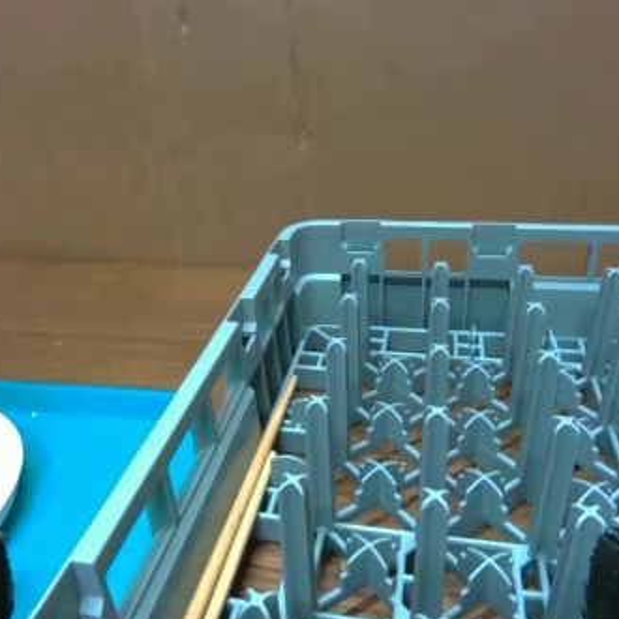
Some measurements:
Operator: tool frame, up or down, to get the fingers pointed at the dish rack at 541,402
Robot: down
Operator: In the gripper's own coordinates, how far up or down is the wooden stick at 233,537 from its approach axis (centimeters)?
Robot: 14.1 down
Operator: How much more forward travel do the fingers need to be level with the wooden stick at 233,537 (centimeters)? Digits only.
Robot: 15.6
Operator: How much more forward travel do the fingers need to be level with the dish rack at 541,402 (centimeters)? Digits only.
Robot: 19.1
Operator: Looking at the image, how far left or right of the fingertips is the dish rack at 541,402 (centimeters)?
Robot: 12.1 right
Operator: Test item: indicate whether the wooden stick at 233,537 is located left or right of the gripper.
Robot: left
